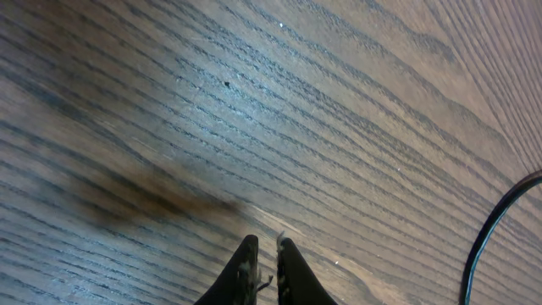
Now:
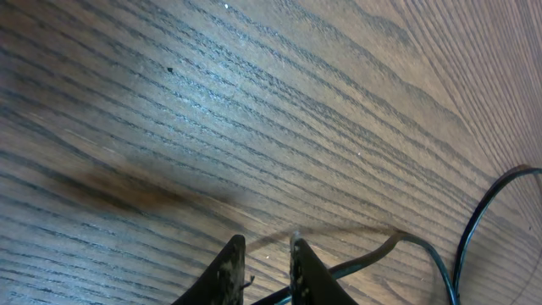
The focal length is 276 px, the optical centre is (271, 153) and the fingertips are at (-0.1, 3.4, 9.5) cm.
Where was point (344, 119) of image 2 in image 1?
[385, 134]
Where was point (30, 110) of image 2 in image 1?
[105, 119]
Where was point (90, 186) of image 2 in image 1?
[148, 191]
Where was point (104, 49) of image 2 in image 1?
[171, 64]
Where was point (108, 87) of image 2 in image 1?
[172, 99]
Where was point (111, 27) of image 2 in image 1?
[178, 44]
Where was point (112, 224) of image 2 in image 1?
[165, 227]
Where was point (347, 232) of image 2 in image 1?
[383, 248]
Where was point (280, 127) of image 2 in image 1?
[324, 141]
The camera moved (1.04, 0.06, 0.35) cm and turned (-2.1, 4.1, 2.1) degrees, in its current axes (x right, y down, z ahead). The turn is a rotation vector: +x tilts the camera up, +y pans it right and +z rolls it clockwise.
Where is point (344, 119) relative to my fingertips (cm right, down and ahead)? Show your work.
Same point in image 1: (385, 134)
Lens distortion: small
Without the rotation = (385, 134) rotated by (2.1, -4.1, -2.1) degrees = (362, 121)
Shift in x = 362 − 344 = 18 px
Pixels from centre = 362 − 271 = 91 px
Depth = (focal length × move right − pixels from centre × move ahead) ÷ shift = (276 × 1.04 − 91 × 0.35) ÷ 18 = (287.04 − 31.85) ÷ 18 = 255.19 ÷ 18 = 14.2 cm
Right of the camera = (x − centre x) × depth ÷ focal length = (344 − 271) × 14.2 ÷ 276 = 3.8 cm
Down from the camera = (y − centre y) × depth ÷ focal length = (119 − 153) × 14.2 ÷ 276 = -1.7 cm
Offset = (right, down, depth) − fingertips = (3.8, -1.7, 14.2) − (-0.1, 3.4, 9.5) = (3.9, -5.1, 4.7) cm
Between the fingers? no
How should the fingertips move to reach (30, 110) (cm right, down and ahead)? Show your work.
Same point in image 1: (105, 119)
Lens distortion: small
Without the rotation = (105, 119) rotated by (2.1, -4.1, -2.1) degrees = (75, 114)
Shift in x = 75 − 30 = 45 px
Pixels from centre = 75 − 271 = -196 px
Depth = (focal length × move right − pixels from centre × move ahead) ÷ shift = (276 × 1.04 − (-196) × 0.35) ÷ 45 = (287.04 − (-68.6)) ÷ 45 = 355.64 ÷ 45 = 7.9 cm
Right of the camera = (x − centre x) × depth ÷ focal length = (30 − 271) × 7.9 ÷ 276 = -6.9 cm
Down from the camera = (y − centre y) × depth ÷ focal length = (110 − 153) × 7.9 ÷ 276 = -1.2 cm
Offset = (right, down, depth) − fingertips = (-6.9, -1.2, 7.9) − (-0.1, 3.4, 9.5) = (-6.8, -4.6, -1.6) cm
Between the fingers? no
